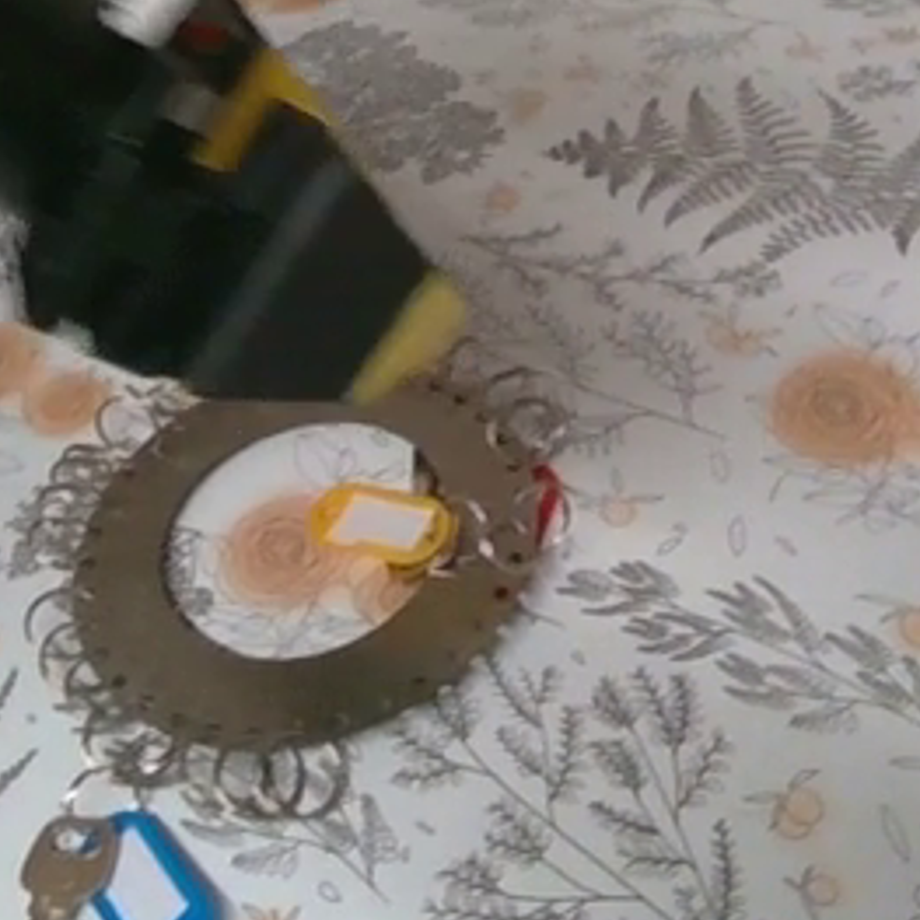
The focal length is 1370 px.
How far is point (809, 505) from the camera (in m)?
0.395
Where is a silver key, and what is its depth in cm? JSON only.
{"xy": [71, 858], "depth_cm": 34.4}
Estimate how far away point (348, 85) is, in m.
0.577
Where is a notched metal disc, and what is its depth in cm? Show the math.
Position in the image: (222, 701)
Opposite edges: (76, 592), (535, 548)
Size in the image = sqrt((535 - 76)^2 + (592 - 548)^2) = 461 px
Real size: about 13.7 cm
Distance from the camera = focal length * real size / size in the image = 1370 * 13.7 / 461 = 40.7 cm
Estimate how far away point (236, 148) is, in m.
0.283
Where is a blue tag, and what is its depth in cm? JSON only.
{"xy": [159, 904], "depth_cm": 33.2}
